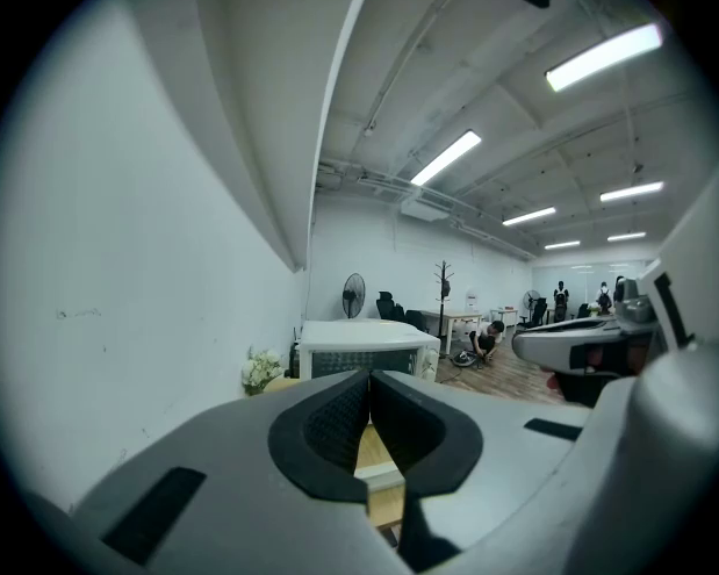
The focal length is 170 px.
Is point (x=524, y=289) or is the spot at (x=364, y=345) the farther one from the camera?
Point (x=524, y=289).
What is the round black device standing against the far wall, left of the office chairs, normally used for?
It is a fan, normally used to blow air around and cool a room.
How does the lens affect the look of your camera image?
Wide fisheye distortion with dark corners
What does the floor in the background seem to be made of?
Wood or wood-look planks
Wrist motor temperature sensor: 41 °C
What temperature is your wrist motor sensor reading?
My wrist motor temperature sensor reads 41 °C.
